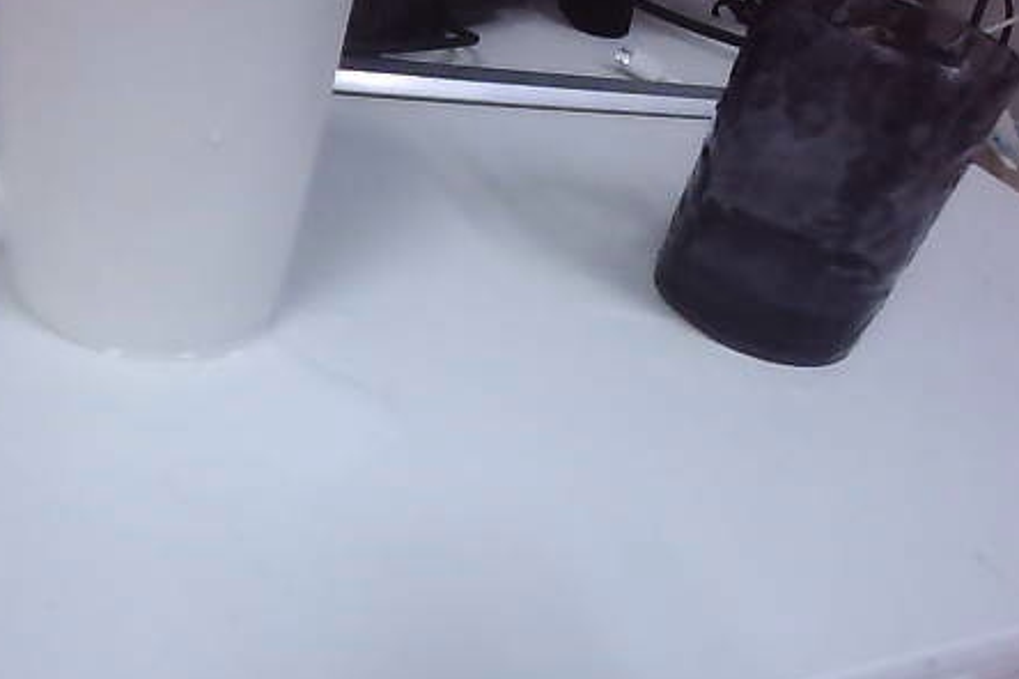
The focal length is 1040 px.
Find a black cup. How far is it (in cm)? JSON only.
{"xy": [834, 161], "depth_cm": 28.8}
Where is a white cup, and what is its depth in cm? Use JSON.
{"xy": [168, 106], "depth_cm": 21.6}
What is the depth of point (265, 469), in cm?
23.8
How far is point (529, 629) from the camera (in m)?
0.220
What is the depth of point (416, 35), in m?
0.455
